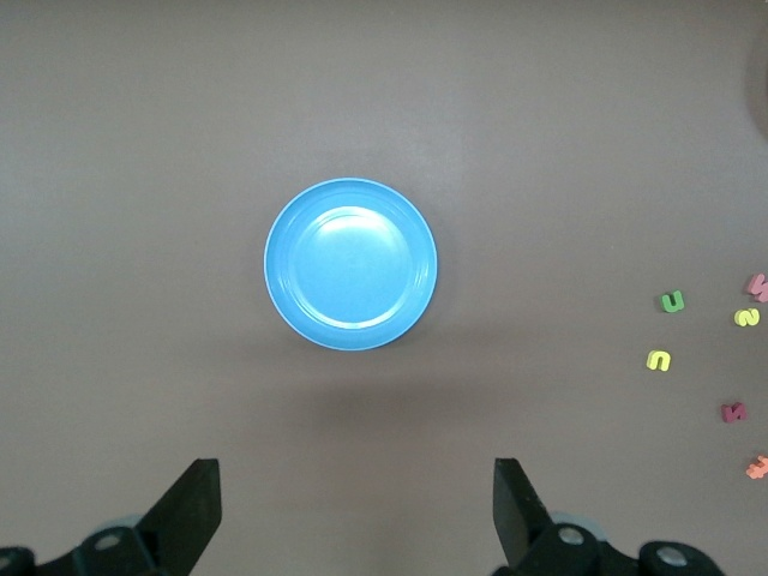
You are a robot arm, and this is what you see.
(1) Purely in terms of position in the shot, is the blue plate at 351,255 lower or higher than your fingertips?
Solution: In the shot, the blue plate at 351,255 appears higher than the fingertips.
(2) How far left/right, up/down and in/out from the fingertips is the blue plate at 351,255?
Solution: Should be 3.3 cm left, 7.3 cm up and 39.0 cm forward.
